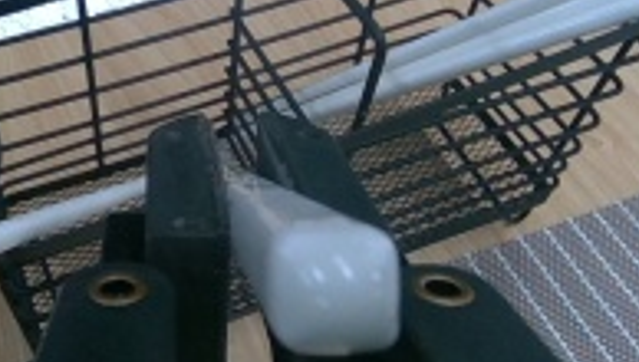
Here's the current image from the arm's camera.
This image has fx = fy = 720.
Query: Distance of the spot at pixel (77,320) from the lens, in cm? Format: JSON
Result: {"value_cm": 6}
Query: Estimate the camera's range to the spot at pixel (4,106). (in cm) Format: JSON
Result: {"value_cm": 32}
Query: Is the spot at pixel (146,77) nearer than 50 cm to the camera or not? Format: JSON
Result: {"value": true}
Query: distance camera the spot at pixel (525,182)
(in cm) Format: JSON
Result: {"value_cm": 33}
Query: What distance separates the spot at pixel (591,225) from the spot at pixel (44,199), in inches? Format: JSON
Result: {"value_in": 9}
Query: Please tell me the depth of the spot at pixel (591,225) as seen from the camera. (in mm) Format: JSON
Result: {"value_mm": 335}
